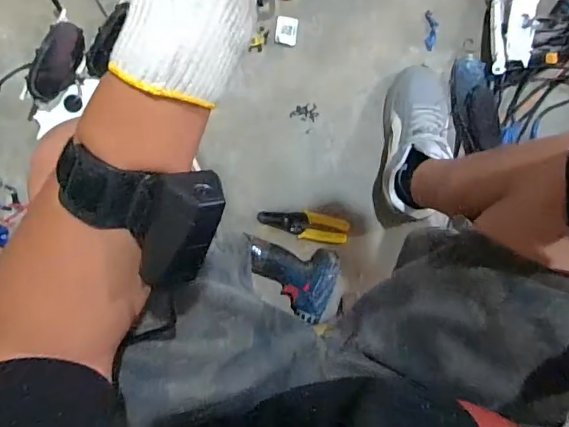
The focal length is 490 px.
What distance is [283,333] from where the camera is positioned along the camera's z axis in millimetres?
526

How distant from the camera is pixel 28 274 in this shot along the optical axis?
29.3 cm

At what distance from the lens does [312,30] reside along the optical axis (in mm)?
810

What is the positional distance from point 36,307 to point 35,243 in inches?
1.56

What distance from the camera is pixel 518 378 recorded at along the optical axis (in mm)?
417

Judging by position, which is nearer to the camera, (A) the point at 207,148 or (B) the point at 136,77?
(B) the point at 136,77

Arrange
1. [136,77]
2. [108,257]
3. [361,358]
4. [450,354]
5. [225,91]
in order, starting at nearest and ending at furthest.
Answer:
[136,77]
[108,257]
[450,354]
[361,358]
[225,91]

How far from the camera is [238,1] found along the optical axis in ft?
0.763

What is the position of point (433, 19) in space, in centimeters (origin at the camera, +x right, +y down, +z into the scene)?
(26.1, -34.0, 82.7)

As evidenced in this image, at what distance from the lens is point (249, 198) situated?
2.761 ft

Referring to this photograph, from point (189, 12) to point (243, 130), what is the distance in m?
0.598

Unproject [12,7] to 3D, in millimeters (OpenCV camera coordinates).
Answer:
(-427, -324, 754)

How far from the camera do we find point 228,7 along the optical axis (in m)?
0.229

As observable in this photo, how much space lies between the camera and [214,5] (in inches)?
8.83

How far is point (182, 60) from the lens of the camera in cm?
23.2

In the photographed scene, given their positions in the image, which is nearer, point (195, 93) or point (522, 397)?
point (195, 93)

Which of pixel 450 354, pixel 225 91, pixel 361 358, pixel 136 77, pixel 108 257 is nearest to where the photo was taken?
pixel 136 77

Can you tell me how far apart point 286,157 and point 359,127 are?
0.141 metres

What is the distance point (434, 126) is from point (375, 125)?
0.117 meters

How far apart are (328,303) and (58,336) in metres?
0.606

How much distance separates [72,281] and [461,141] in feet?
2.416

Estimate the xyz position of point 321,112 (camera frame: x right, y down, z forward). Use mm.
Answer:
(64, -176, 838)

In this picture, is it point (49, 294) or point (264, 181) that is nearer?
point (49, 294)
